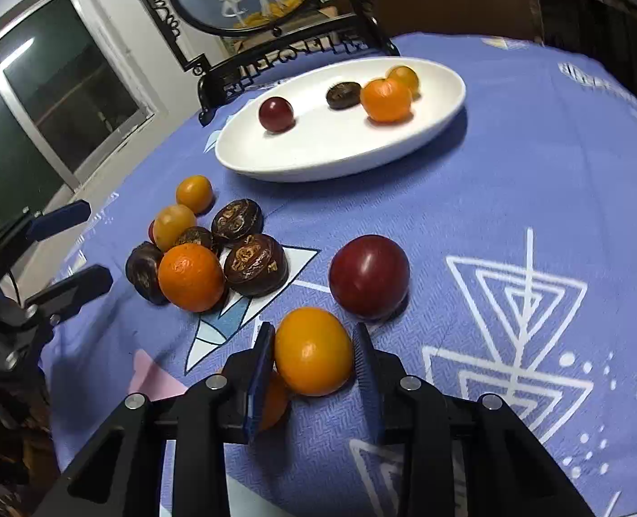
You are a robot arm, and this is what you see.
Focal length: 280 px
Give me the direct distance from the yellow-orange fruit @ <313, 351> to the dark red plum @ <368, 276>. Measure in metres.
0.037
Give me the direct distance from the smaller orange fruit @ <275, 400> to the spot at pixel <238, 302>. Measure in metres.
0.081
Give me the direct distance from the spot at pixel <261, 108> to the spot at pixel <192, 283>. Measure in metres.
0.211
